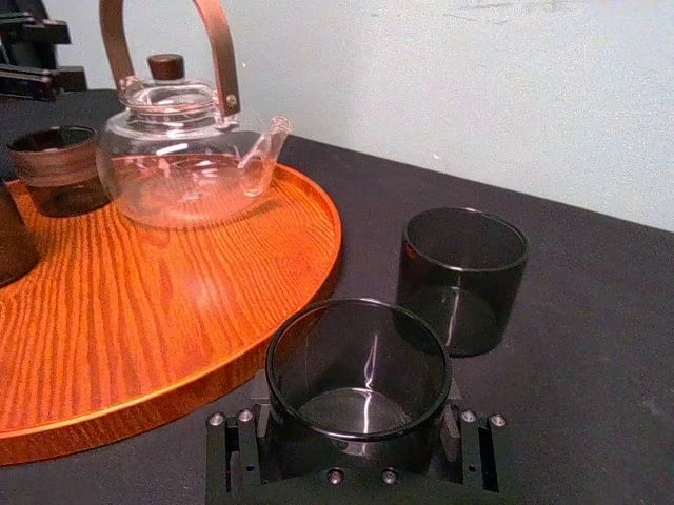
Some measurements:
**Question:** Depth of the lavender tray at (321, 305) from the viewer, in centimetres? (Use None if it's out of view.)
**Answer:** None

**Question:** hey which is further back, the point at (52, 156) or the tray at (158, 317)
(Use None if it's out of view.)
**Answer:** the point at (52, 156)

**Question:** Give a pixel on the matte black table, and its distance along the optical axis in centimetres. (Use None if it's out of view.)
**Answer:** (590, 358), 23.0 cm

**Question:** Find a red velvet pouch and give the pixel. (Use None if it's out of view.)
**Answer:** None

